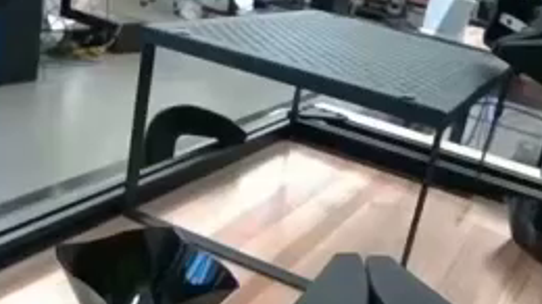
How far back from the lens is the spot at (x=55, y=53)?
around 4.24 m
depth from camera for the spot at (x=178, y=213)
around 0.56 m
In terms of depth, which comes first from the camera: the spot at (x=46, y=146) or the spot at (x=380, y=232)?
the spot at (x=380, y=232)
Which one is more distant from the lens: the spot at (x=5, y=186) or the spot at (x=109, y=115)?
the spot at (x=109, y=115)
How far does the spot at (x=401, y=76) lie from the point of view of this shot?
around 0.49 m
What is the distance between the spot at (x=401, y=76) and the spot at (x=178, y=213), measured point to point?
around 0.22 m
